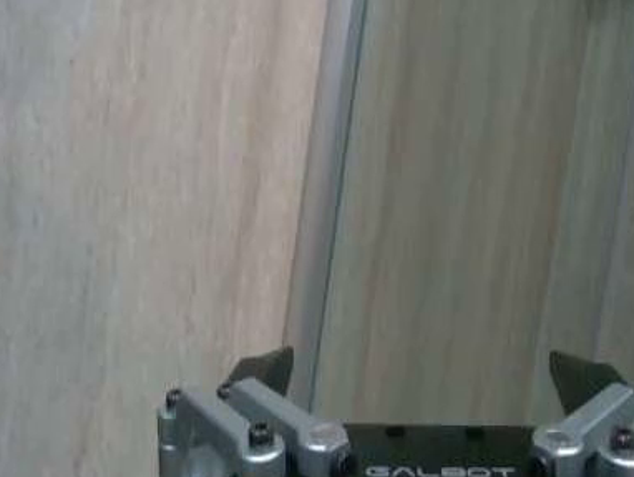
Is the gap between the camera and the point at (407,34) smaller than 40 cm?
nope
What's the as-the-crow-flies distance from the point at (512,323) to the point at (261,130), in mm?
331 mm
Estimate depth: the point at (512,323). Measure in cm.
52.8 cm
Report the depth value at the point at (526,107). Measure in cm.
52.3 cm
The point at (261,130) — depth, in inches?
25.9 in
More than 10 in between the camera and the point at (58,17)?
yep
